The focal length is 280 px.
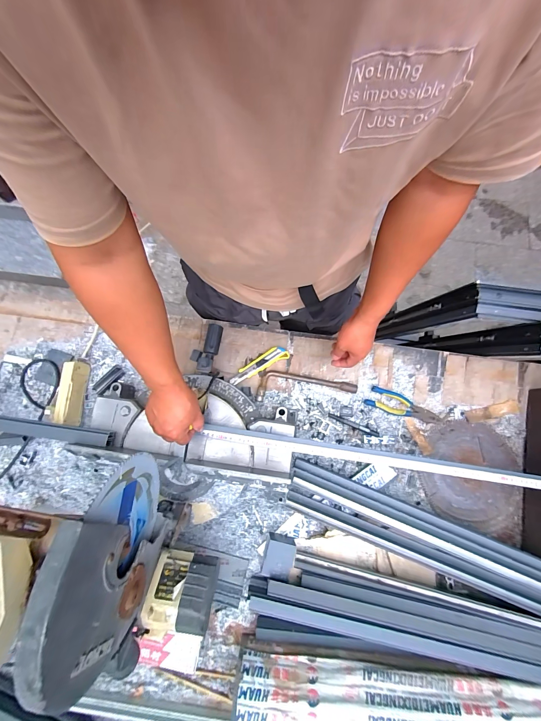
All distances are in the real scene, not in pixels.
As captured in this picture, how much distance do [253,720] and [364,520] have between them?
1.316 ft

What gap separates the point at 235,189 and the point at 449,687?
91.6 cm

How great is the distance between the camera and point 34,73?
6.90 inches

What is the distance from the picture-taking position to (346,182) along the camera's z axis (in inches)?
10.27

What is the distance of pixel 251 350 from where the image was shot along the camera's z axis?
75.7 cm

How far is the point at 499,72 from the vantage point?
0.187 meters

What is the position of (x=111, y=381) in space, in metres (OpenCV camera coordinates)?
(-0.417, 0.055, 0.735)

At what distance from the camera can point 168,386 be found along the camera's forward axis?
483mm

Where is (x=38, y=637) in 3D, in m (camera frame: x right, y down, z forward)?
(-0.201, 0.240, 0.243)

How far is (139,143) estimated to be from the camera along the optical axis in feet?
0.726

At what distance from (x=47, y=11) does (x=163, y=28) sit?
0.201ft

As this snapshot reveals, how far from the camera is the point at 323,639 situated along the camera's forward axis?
2.009 feet

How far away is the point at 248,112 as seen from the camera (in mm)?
211

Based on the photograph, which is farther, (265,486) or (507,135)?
(265,486)

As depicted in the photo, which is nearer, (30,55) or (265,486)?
(30,55)

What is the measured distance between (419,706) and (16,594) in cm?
70.4

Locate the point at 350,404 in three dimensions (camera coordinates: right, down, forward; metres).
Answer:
(0.209, 0.115, 0.728)

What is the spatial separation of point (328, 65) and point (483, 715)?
0.967 metres

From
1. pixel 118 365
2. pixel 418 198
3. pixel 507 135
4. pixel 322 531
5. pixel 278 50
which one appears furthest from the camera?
pixel 118 365

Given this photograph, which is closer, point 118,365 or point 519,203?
point 118,365

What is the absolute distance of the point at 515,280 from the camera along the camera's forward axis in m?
1.528

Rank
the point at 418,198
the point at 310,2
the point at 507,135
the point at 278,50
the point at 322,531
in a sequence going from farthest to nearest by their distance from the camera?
the point at 322,531 → the point at 418,198 → the point at 507,135 → the point at 278,50 → the point at 310,2
